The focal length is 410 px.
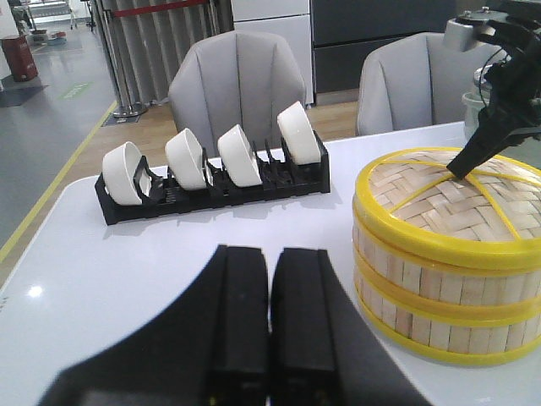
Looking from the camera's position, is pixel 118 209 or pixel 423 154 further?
pixel 118 209

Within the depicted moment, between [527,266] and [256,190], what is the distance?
18.03 inches

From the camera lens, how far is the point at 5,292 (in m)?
0.601

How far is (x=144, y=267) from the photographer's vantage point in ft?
2.032

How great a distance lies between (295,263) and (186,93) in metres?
1.465

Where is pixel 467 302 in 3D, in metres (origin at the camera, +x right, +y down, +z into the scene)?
(0.182, 0.110, 0.388)

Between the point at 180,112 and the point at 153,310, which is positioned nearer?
the point at 153,310

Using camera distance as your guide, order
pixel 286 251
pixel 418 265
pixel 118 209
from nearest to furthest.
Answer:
1. pixel 286 251
2. pixel 418 265
3. pixel 118 209

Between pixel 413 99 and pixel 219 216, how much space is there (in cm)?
68.8

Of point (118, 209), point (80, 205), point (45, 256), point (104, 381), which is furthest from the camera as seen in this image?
point (80, 205)

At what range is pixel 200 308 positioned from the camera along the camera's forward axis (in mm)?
84

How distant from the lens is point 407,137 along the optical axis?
3.080ft

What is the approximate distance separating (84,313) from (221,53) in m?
1.197

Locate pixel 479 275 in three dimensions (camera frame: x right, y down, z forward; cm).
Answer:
(18.5, 8.1, 37.0)

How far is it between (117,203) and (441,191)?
539mm

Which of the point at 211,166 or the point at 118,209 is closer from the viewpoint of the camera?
the point at 118,209

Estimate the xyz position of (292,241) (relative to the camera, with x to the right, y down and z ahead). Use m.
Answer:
(0.032, 0.089, 0.640)

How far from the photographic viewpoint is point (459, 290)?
384 mm

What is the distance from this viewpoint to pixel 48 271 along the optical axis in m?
0.636

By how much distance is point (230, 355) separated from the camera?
0.245 ft

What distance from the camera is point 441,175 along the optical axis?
444 millimetres

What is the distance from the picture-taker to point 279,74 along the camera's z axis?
1.481 meters

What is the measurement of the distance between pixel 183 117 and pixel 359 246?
1150mm
